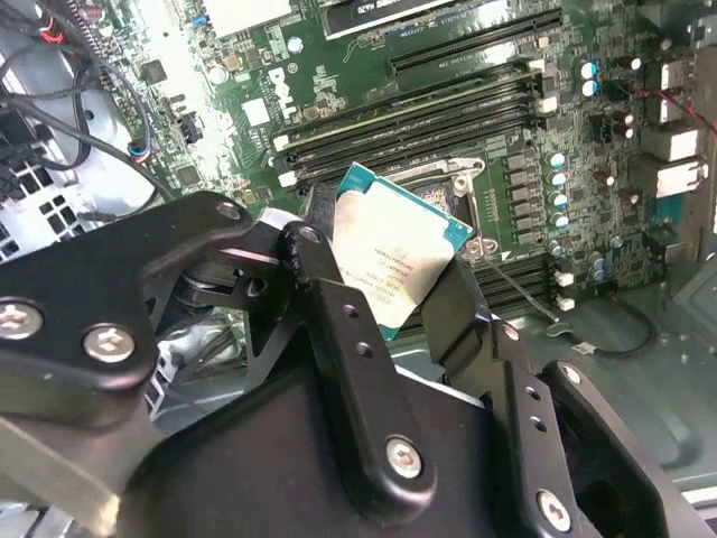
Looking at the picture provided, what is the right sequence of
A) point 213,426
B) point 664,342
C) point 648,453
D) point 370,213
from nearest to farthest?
point 213,426
point 648,453
point 370,213
point 664,342

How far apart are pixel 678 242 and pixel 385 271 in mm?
227

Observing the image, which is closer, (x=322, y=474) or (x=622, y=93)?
(x=322, y=474)

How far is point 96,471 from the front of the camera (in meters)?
0.054

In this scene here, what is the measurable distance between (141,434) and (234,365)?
1.014ft

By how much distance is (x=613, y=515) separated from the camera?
0.293ft

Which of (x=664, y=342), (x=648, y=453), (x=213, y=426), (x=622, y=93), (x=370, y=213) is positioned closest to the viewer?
(x=213, y=426)

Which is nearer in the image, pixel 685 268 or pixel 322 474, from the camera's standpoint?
pixel 322 474

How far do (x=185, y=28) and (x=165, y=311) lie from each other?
0.653 feet

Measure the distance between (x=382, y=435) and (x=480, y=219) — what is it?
0.242m

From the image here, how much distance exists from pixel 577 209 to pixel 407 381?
24.5cm

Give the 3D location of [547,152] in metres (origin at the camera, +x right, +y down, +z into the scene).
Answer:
(0.115, -0.069, 0.266)

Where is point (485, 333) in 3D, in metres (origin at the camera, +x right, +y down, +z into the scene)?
(0.035, 0.018, 0.119)

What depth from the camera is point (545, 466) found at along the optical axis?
0.246 ft

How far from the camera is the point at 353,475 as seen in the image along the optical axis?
6.0 centimetres

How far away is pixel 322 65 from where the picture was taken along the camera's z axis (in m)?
0.242

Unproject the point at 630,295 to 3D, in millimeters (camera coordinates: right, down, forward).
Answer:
(193, 20, 310)

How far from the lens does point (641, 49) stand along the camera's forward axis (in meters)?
0.239

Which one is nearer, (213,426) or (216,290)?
(213,426)

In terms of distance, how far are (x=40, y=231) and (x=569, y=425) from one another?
285 millimetres

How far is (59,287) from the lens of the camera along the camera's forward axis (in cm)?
6.4

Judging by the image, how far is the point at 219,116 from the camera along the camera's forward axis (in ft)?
0.832

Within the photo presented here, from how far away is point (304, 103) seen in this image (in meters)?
0.251
